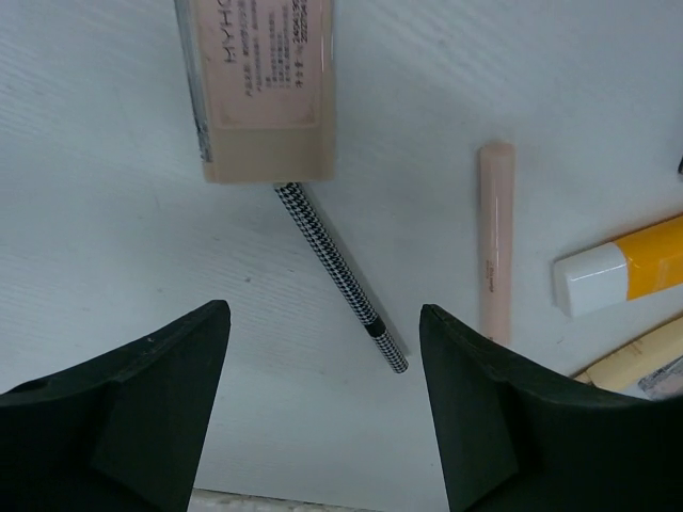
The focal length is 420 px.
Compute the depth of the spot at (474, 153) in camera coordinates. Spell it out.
Sixteen centimetres
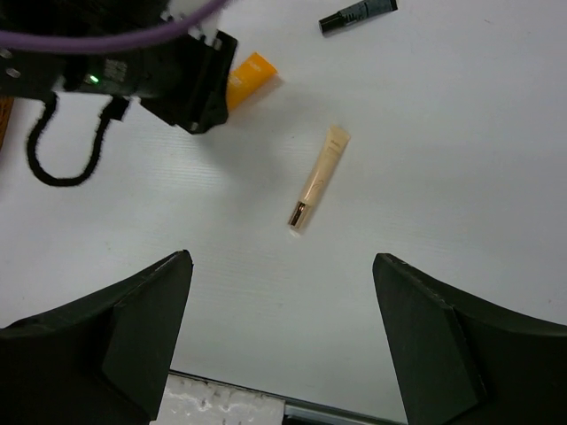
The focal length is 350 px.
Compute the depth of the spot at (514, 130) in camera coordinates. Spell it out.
Thirty-seven centimetres
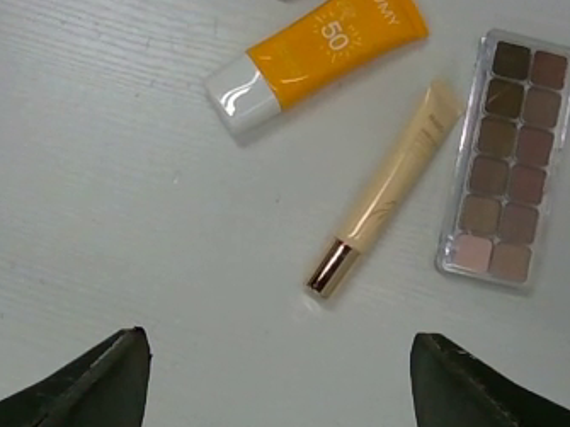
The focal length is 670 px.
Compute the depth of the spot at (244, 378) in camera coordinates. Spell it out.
Thirty-four centimetres
